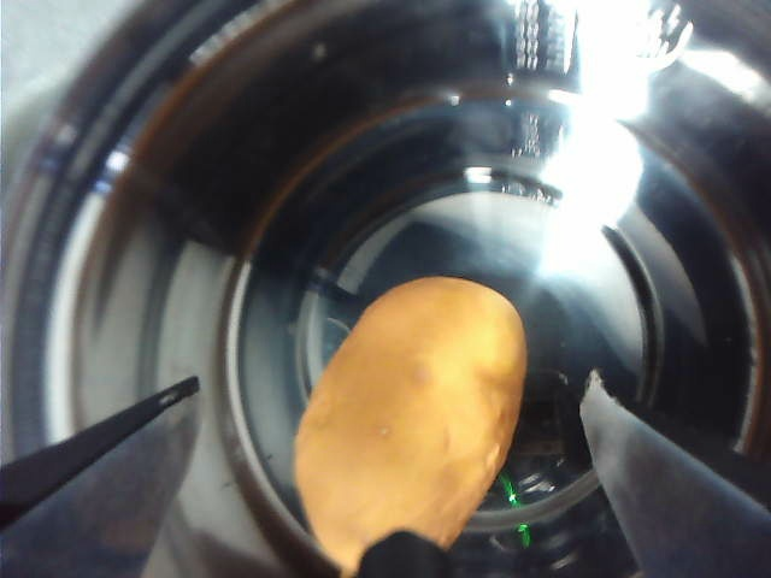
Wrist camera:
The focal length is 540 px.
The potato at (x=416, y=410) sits 9 millimeters from the gripper's fingertips.
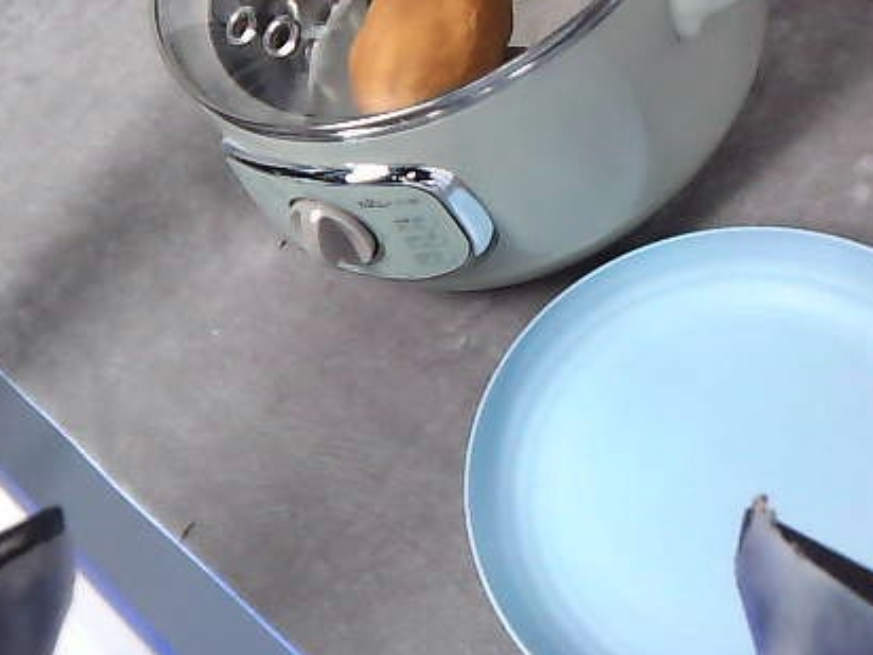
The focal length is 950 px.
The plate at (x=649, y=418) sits 273 millimeters from the gripper's fingertips.
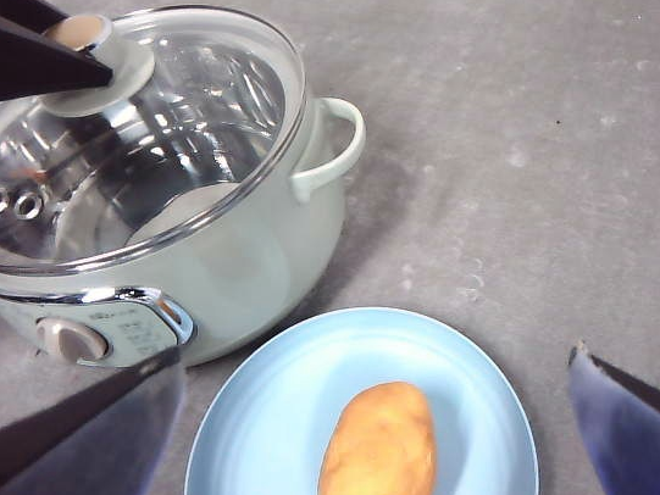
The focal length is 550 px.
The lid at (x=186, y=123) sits 364 millimeters from the gripper's fingertips.
